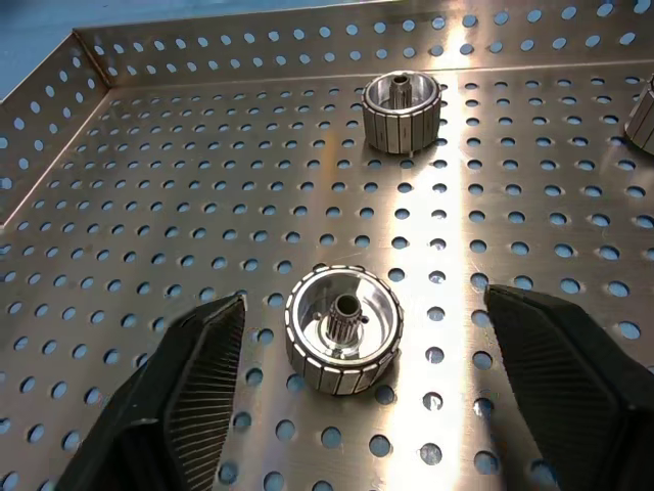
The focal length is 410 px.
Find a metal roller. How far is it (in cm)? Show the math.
Pixel: (401, 99)
Edges: (402, 71), (402, 152)
Size in the image = 152 − 71 = 81 px
True size ≈ 3.9 cm
Depth = focal length × true size / size in the image = 410 × 3.9 / 81 = 19.7 cm
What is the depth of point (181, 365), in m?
0.069
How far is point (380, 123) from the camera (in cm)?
18.6
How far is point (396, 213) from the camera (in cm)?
17.8
